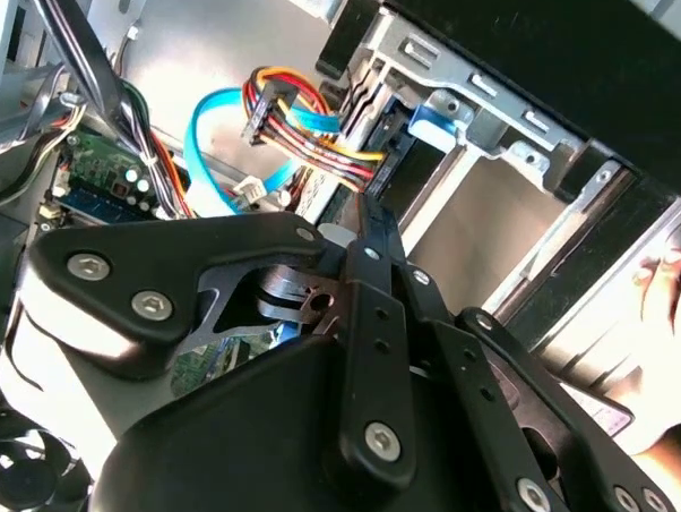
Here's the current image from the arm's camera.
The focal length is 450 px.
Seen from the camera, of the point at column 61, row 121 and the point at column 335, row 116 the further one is the point at column 61, row 121.
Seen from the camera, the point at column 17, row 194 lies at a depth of thirty centimetres.
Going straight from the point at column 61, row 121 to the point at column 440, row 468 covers twenty-nine centimetres.
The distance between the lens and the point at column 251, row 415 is seven centimetres.
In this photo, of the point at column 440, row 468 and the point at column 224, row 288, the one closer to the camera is the point at column 440, row 468.
